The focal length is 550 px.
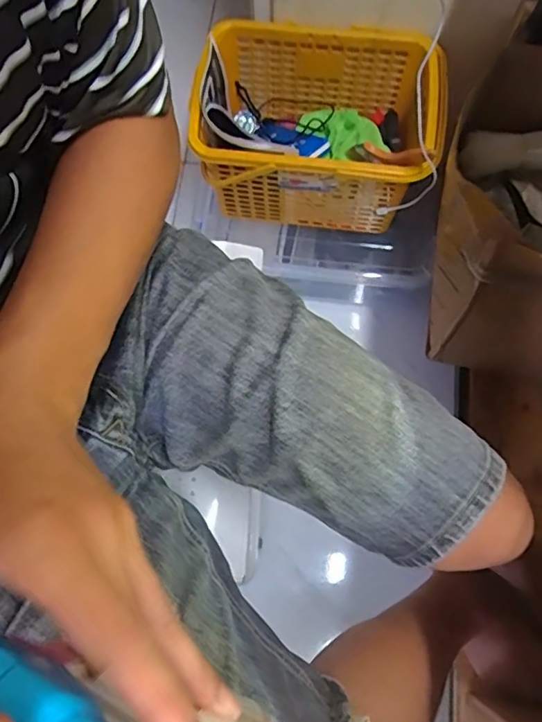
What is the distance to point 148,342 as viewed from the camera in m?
0.420

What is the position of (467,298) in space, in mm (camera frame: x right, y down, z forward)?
(262, -84, 732)

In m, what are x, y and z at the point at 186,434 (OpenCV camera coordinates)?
(-0.068, 0.058, 0.436)

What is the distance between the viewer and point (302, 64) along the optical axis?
0.844 metres

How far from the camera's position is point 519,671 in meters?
0.700

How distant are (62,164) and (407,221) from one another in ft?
2.221

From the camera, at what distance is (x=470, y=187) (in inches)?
26.19

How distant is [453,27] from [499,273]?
37.5cm

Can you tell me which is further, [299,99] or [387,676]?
[299,99]

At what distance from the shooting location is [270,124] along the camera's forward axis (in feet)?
3.105

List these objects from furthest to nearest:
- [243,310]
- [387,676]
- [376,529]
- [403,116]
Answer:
[403,116], [387,676], [243,310], [376,529]

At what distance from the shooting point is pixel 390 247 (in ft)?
3.056

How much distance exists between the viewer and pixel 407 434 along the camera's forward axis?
1.219 ft

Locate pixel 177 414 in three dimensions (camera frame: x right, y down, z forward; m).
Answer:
(-0.073, 0.041, 0.428)

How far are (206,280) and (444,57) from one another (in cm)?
59.1

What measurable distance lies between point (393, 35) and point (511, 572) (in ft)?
2.502

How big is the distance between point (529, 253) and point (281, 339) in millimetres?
407

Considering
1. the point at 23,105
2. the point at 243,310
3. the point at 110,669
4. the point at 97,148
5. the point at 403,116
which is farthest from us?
the point at 403,116

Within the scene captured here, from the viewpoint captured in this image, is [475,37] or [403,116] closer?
[475,37]

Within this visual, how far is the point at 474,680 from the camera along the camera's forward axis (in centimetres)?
71.6

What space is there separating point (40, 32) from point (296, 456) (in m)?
0.283

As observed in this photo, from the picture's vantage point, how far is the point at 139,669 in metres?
0.171

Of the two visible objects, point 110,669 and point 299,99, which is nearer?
point 110,669
